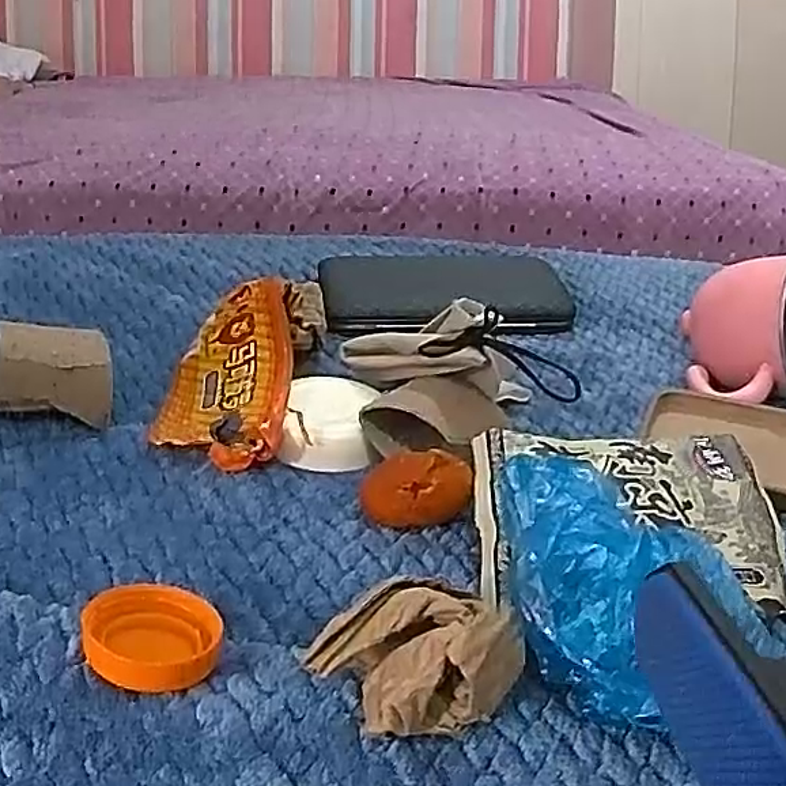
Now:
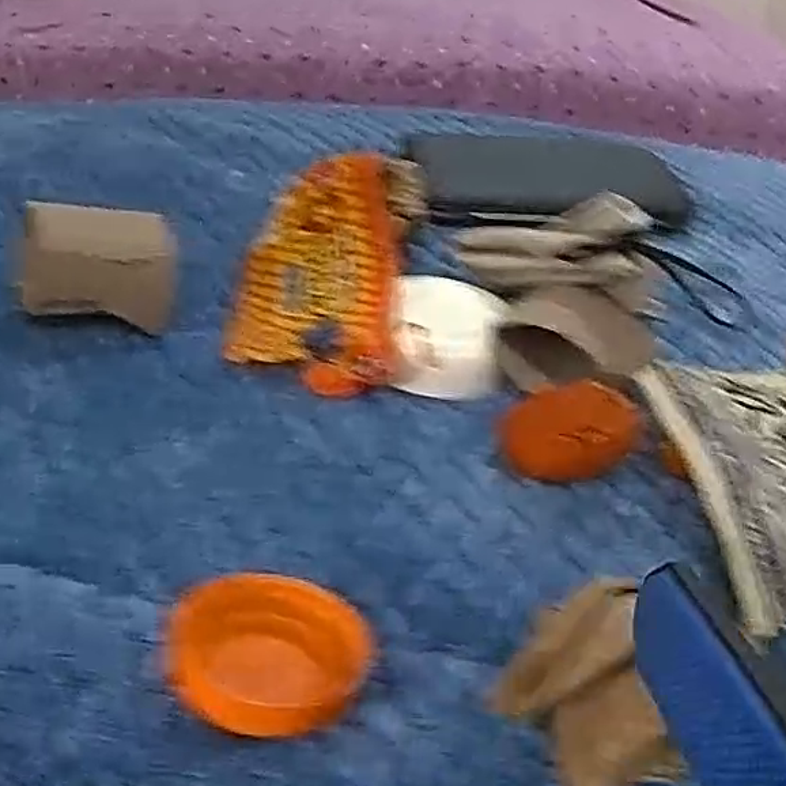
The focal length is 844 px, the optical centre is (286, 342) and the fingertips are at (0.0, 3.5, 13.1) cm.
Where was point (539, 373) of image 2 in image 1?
[401, 447]
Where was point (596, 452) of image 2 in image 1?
[426, 500]
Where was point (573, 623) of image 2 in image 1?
[362, 607]
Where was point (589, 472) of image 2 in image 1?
[430, 519]
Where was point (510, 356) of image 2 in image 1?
[379, 435]
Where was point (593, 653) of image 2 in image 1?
[373, 627]
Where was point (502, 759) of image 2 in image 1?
[325, 715]
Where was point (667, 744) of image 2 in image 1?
[447, 701]
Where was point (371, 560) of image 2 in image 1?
[245, 586]
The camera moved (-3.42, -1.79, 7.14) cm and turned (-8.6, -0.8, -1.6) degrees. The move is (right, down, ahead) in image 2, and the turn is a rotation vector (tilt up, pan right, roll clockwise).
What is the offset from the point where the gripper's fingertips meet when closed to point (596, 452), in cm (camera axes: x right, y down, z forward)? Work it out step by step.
Same point in image 1: (426, 500)
Lens distortion: too large to triangulate
Depth ≈ 23.2 cm
Right of the camera ≈ 9.0 cm
Down from the camera ≈ 3.2 cm
From the fingertips = (right, down, depth) - fingertips = (9.0, 3.2, 23.2) - (0.0, 3.5, 13.1) = (9.0, -0.3, 10.1) cm
Between the fingers? no
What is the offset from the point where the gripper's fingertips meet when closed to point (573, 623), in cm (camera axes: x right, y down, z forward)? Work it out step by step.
Same point in image 1: (362, 607)
Lens distortion: too large to triangulate
Depth ≈ 15.3 cm
Right of the camera ≈ 5.7 cm
Down from the camera ≈ 5.6 cm
From the fingertips = (right, down, depth) - fingertips = (5.7, 5.6, 15.3) - (0.0, 3.5, 13.1) = (5.7, 2.1, 2.2) cm
Between the fingers? no
